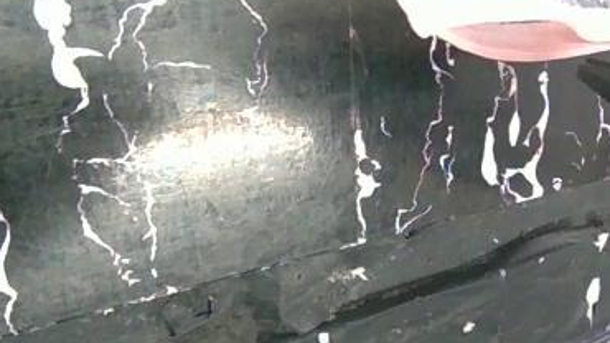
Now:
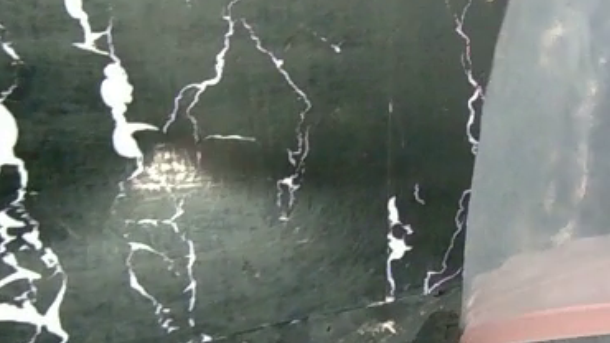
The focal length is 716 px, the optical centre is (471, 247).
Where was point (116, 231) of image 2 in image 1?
[63, 172]
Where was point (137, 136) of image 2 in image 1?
[79, 63]
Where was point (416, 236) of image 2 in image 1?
[384, 172]
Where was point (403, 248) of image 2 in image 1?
[372, 184]
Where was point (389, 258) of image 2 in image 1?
[359, 195]
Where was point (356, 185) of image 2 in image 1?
[320, 117]
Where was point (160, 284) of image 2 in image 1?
[117, 231]
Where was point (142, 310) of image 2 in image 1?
[99, 262]
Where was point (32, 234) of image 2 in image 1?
out of view
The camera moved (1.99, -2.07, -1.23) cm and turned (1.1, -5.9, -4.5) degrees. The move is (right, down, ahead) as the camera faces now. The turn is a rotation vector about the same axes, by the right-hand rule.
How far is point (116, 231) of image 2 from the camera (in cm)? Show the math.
In image 1: (63, 172)
Lens distortion: small
With the camera's turn undone = (63, 172) rotated by (-1.1, 5.9, 4.5) degrees = (162, 162)
Disparity in y = 162 − 231 = -69 px
Pixels from centre = 162 − 247 = -85 px
Depth = (focal length × move down − pixels from centre × move ahead) / disparity = (716 × (-2.07) − (-85) × (-1.23)) / (-69) = (-1482.12 − 104.55) / (-69) = -1586.67 / (-69) = 23.0 cm
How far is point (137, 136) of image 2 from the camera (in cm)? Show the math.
In image 1: (79, 63)
Lens distortion: small
With the camera's turn undone = (79, 63) rotated by (-1.1, 5.9, 4.5) degrees = (186, 60)
Disparity in y = 60 − 136 = -76 px
Pixels from centre = 60 − 247 = -187 px
Depth = (focal length × move down − pixels from centre × move ahead) / disparity = (716 × (-2.07) − (-187) × (-1.23)) / (-76) = (-1482.12 − 230.01) / (-76) = -1712.13 / (-76) = 22.5 cm
